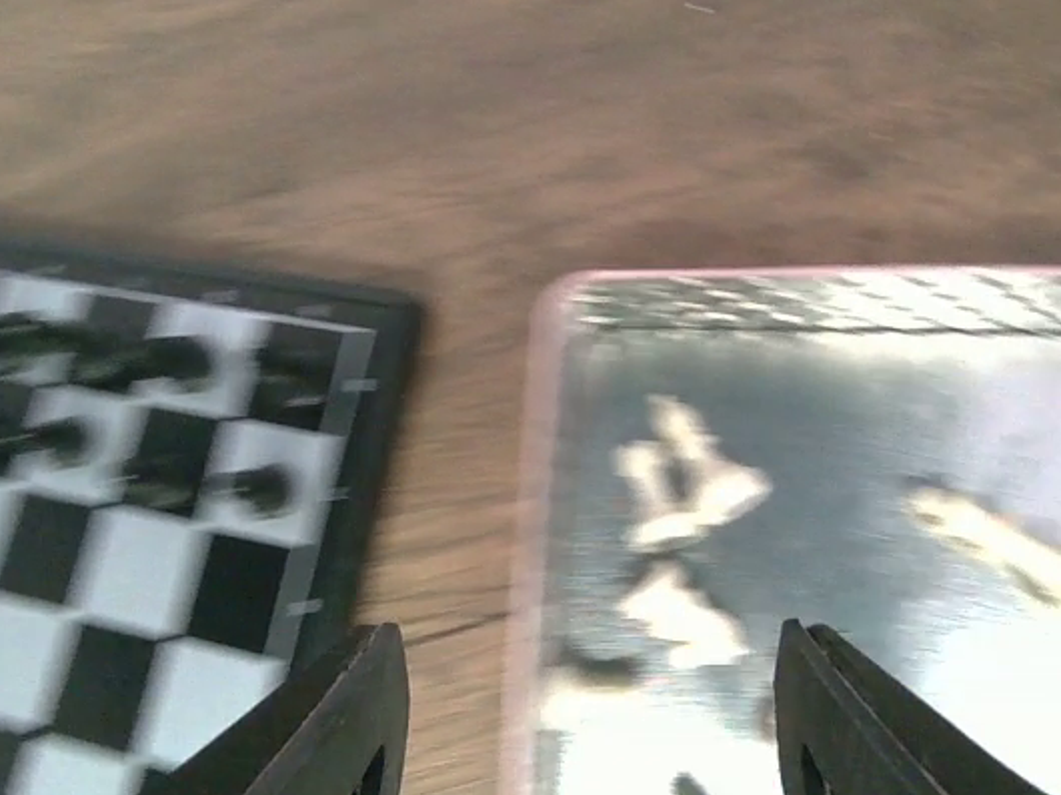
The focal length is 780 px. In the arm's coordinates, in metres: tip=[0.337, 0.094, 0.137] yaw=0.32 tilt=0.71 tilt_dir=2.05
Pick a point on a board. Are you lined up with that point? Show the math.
Board: at (133, 587)
Going straight down, the gripper lands at: (648, 633)
Offset right in the image ≈ -0.145 m
Offset up in the image ≈ 0.010 m
Image right, in the arm's axes = (cos(yaw), sin(yaw)) = (cos(0.32), sin(0.32)) = (0.949, 0.315)
Image up, in the arm's axes = (-sin(yaw), cos(yaw)) = (-0.315, 0.949)
Move = offset right × image right + offset up × image up = -0.145 × (0.949, 0.315) + 0.010 × (-0.315, 0.949) = (-0.141, -0.036) m
Goal = tip + move = (0.337, 0.094) + (-0.141, -0.036) = (0.196, 0.058) m
Length of the move = √((-0.141)² + (-0.036)²) = 0.146 m
Lined up (within 0.02 m)? 0.146 ≥ 0.02, so no
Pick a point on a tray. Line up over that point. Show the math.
Tray: at (1045, 397)
Going straight down, the gripper lands at: (648, 633)
Offset right in the image ≈ 0.109 m
Offset up in the image ≈ 0.063 m
Image right, in the arm's axes = (cos(yaw), sin(yaw)) = (cos(0.32), sin(0.32)) = (0.949, 0.315)
Image up, in the arm's axes = (-sin(yaw), cos(yaw)) = (-0.315, 0.949)
Move = offset right × image right + offset up × image up = 0.109 × (0.949, 0.315) + 0.063 × (-0.315, 0.949) = (0.084, 0.094) m
Goal = tip + move = (0.337, 0.094) + (0.084, 0.094) = (0.421, 0.188) m
Length of the move = √(0.084² + 0.094²) = 0.126 m
Lined up to begin with (within 0.02 m)? 0.126 ≥ 0.02, so no
